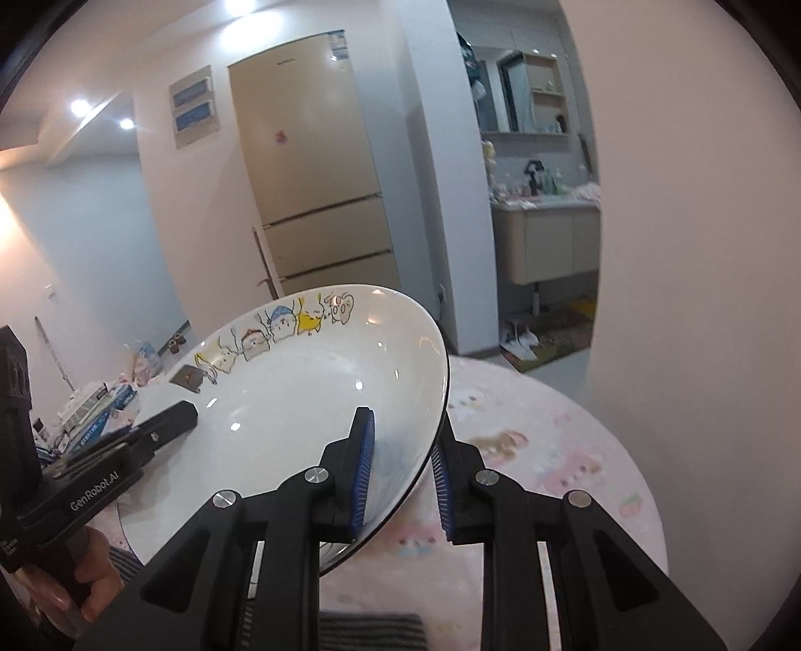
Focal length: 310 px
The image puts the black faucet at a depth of 1.52 m.
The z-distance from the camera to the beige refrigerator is 1.02 m.
